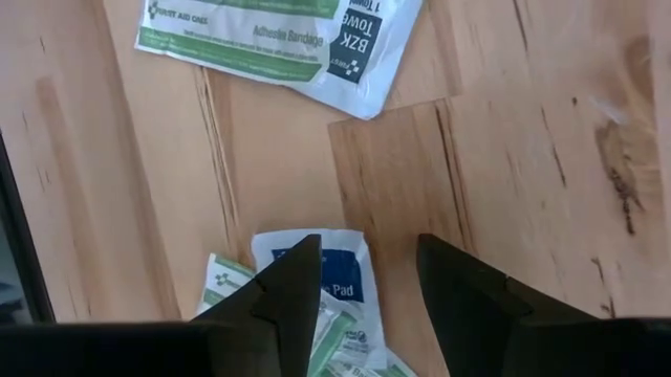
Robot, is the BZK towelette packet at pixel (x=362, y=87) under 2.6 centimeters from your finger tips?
No.
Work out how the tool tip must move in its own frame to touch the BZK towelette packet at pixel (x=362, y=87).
0.4 centimeters left / 4.8 centimeters up / 1.3 centimeters forward.
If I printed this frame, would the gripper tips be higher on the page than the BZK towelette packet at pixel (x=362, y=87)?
No.
